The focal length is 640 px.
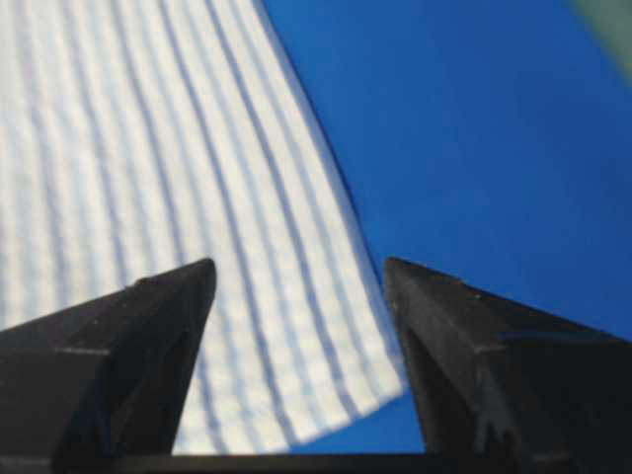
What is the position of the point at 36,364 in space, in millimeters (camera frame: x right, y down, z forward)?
(-36, 15, 84)

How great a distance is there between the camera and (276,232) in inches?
12.31

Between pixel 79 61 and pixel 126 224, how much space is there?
4.48 inches

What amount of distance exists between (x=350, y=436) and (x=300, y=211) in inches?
4.36

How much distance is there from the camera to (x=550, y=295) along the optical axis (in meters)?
0.298

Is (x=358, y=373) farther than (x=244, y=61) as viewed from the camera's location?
No

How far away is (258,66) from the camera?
0.358 meters

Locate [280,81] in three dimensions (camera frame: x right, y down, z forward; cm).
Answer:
(-1.7, -9.1, 35.4)

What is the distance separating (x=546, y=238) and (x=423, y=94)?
0.105 metres

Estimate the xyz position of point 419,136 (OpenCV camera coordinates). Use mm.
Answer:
(57, -58, 340)

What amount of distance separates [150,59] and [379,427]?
236mm

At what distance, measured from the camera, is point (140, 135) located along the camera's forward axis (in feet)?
1.109

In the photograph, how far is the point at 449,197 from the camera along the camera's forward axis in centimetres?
32.2

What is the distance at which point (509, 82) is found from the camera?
358mm

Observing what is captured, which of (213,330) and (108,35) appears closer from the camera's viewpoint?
(213,330)

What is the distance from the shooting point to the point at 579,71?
0.363m

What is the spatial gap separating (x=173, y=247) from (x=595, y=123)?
232mm

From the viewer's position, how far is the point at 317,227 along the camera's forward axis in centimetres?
31.3

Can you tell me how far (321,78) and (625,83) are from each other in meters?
0.170

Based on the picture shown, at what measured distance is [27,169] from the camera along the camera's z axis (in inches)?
12.85
